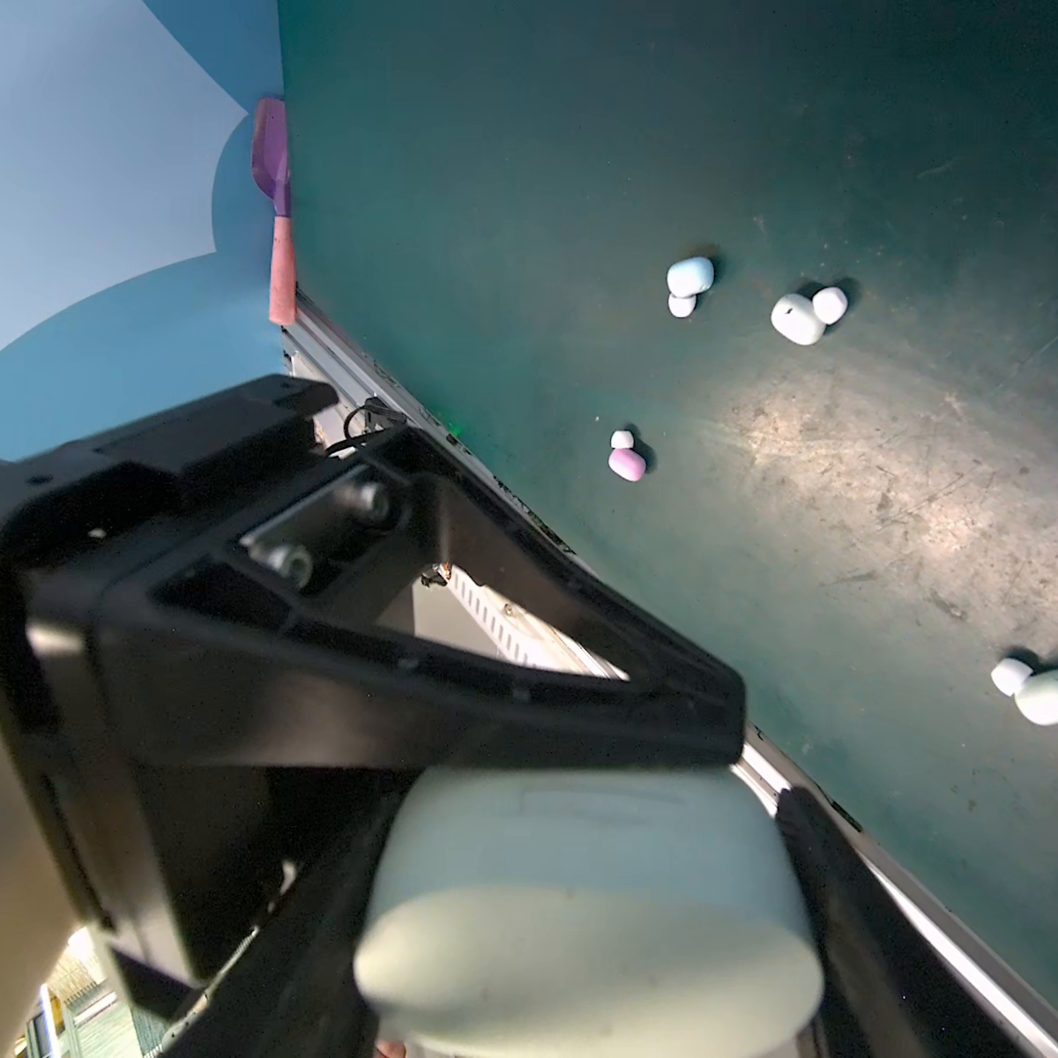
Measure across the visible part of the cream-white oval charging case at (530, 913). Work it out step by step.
Physical span ≈ 5.2 cm
Opposite edges: (368, 913), (805, 914)
Span in pixels = √((805 − 368)² + (914 − 913)²) = 437 px
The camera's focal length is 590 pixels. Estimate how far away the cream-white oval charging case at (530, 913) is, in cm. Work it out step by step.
Depth = focal length × physical span / span in pixels = 590 × 5.2 / 437 = 7.0 cm
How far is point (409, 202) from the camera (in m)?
0.431
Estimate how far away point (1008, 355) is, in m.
0.197
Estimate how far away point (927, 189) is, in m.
0.201
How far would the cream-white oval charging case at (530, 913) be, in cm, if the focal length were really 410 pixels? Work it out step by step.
Depth = focal length × physical span / span in pixels = 410 × 5.2 / 437 = 4.9 cm
